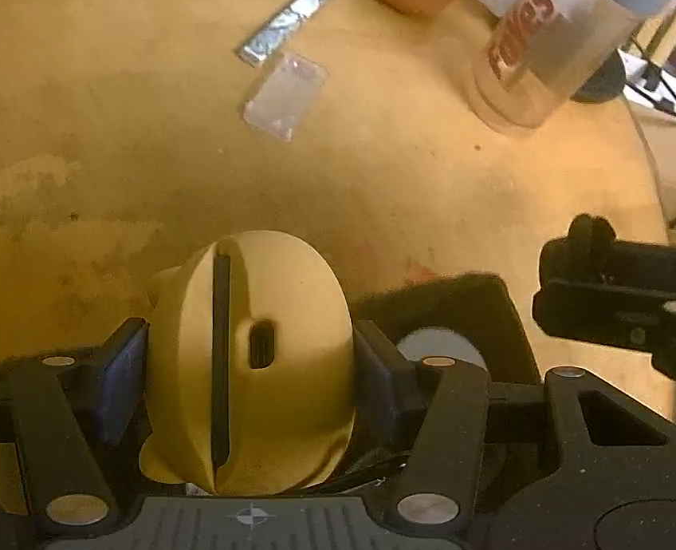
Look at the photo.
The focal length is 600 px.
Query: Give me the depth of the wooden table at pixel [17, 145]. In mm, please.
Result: Depth: 297 mm.
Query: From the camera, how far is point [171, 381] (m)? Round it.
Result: Around 0.13 m.
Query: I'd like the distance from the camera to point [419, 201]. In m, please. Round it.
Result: 0.38 m.
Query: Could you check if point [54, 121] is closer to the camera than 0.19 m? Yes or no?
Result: No
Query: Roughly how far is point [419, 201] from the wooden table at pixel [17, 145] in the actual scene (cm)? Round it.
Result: My estimate is 25 cm.
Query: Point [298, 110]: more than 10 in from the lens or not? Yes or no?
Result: Yes
